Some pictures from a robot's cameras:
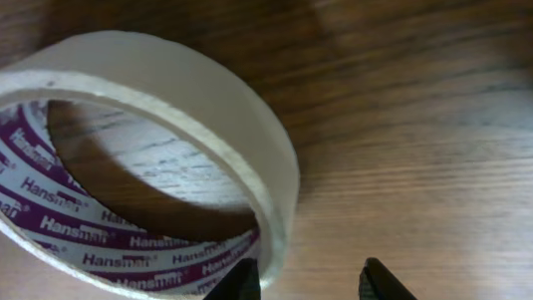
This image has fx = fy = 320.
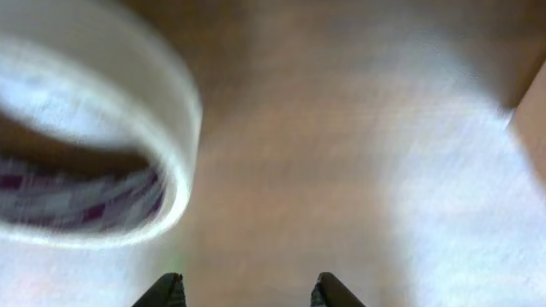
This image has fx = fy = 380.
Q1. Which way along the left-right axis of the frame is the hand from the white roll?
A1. right

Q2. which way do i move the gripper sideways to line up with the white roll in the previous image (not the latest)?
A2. left

